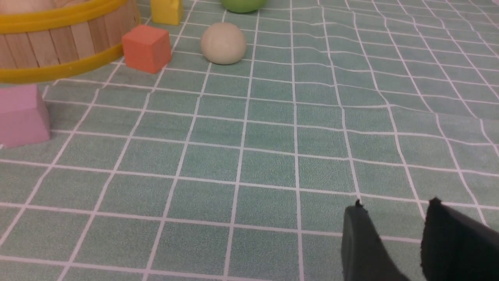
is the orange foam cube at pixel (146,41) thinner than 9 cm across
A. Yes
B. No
A. Yes
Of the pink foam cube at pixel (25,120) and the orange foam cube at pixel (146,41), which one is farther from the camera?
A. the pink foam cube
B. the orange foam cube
B. the orange foam cube
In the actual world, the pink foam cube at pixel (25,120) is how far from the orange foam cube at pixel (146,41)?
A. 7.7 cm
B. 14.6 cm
B. 14.6 cm
